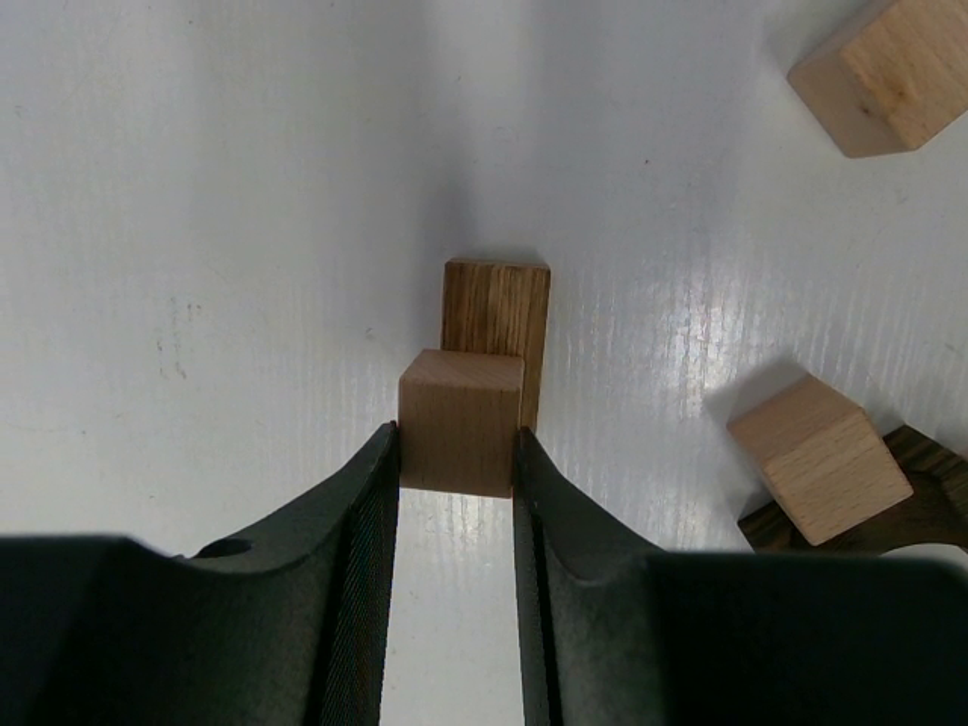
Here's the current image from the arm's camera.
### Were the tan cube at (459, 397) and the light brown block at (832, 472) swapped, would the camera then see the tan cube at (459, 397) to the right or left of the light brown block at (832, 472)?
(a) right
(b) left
a

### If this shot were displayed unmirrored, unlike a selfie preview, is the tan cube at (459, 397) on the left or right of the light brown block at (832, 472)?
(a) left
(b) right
a

